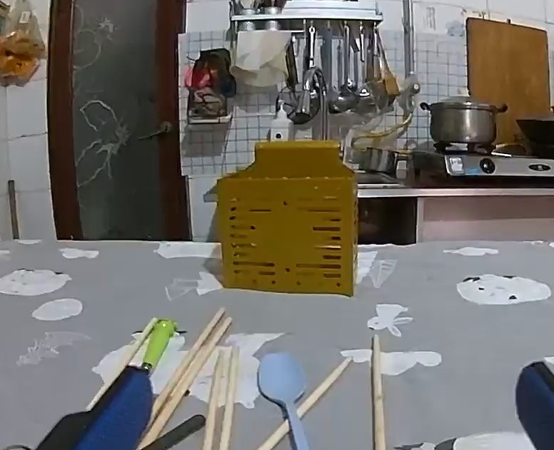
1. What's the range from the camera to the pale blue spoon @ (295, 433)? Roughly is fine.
24 cm
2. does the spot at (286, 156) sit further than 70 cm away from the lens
No
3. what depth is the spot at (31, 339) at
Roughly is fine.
38 cm
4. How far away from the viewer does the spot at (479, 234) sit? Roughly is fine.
130 cm
